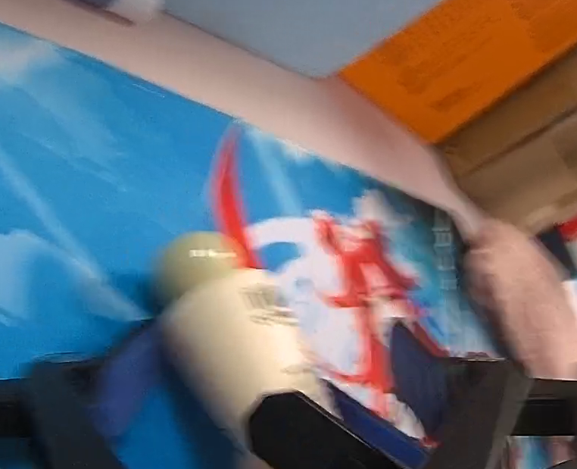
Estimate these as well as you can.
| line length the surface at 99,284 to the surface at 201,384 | 45 mm |
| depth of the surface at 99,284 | 163 mm |
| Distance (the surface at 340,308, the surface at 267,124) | 107 mm |
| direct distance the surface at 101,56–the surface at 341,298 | 157 mm |
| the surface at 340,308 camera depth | 269 mm |
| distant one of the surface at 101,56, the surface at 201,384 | The surface at 101,56 |
